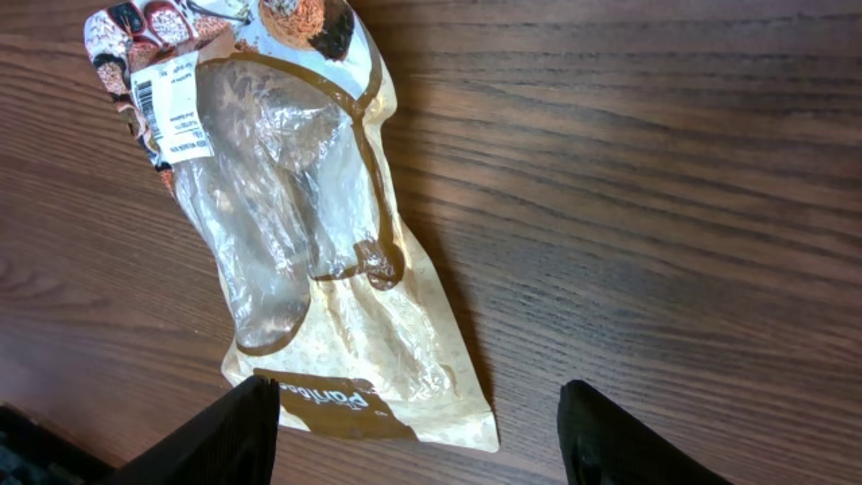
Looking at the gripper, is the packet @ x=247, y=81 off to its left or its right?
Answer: Left.
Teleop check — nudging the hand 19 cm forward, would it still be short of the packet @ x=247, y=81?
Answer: No.
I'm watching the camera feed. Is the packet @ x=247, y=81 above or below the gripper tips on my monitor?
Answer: Above.
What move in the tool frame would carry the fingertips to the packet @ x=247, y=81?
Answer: 6.1 cm to the left, 5.9 cm up and 8.3 cm forward.
